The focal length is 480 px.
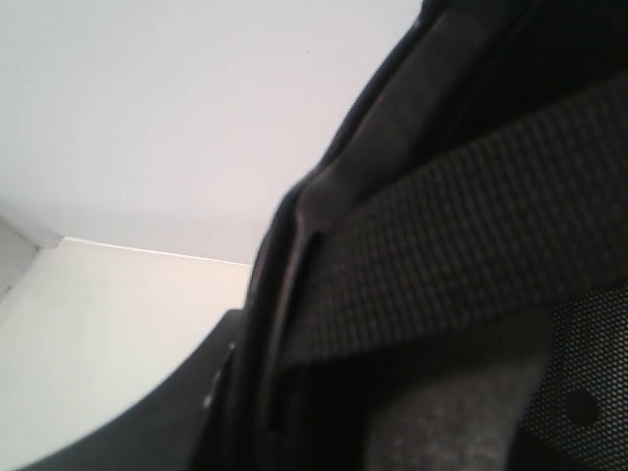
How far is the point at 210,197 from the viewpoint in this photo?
100.7 cm

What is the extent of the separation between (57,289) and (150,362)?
0.66m

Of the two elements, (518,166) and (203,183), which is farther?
(203,183)

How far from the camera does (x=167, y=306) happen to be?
1341 mm

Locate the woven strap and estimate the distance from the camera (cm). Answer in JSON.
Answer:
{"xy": [461, 236], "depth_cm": 6.2}

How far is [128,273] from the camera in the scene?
150.8 cm

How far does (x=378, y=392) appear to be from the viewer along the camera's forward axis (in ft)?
0.23

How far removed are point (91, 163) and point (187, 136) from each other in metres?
0.39

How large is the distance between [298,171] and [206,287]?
615mm

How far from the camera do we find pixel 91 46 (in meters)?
0.71

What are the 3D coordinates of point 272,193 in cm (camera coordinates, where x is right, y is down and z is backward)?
(-7.5, -4.1, -89.1)

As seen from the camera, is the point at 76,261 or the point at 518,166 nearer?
the point at 518,166

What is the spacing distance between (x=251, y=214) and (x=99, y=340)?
2.537 feet

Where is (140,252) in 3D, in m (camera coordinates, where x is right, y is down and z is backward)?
(-0.539, 0.114, -1.522)

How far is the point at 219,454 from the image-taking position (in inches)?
2.46

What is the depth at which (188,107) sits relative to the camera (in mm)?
747

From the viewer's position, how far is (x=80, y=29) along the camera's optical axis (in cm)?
68.1

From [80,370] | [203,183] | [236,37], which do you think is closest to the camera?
[236,37]
